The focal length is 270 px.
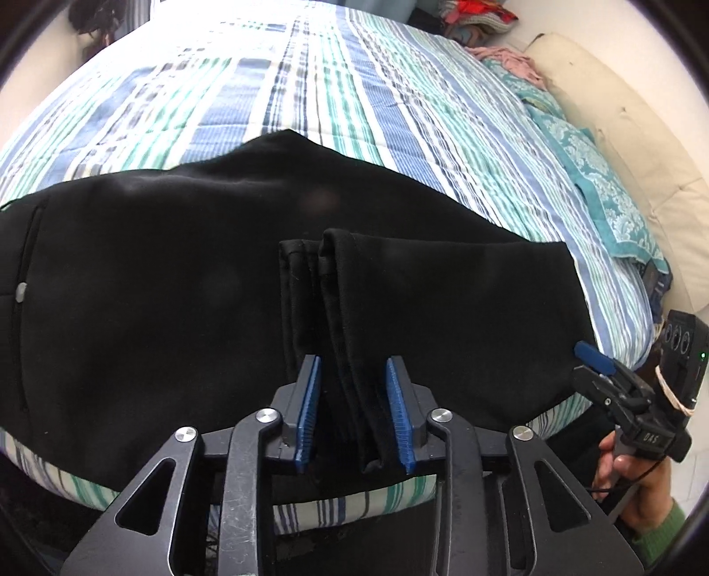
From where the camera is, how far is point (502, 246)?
0.661 ft

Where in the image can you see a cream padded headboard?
(621, 115)

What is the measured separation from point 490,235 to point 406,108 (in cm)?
27.5

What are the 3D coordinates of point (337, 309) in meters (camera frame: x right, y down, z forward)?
(-0.006, 0.007, 0.128)

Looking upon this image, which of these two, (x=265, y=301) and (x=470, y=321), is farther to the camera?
(x=470, y=321)

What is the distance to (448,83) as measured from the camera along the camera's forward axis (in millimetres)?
546

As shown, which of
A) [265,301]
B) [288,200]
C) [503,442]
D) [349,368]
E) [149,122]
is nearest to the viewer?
[503,442]

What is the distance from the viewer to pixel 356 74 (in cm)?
35.9

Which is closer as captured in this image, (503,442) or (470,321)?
(503,442)

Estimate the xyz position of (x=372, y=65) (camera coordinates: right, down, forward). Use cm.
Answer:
(4.6, -47.3, 41.5)

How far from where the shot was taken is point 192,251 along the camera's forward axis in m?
0.126

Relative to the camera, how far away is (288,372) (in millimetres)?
126

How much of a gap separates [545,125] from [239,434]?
1115 mm

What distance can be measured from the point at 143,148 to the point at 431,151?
1.090 feet

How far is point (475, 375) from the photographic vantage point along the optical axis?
0.160 metres

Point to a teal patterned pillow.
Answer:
(607, 200)

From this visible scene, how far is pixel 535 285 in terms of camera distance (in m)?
0.208

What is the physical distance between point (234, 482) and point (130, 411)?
0.307ft

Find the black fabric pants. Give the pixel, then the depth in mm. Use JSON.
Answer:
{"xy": [177, 288], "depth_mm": 120}

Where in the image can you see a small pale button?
(20,291)

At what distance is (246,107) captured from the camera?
235 millimetres
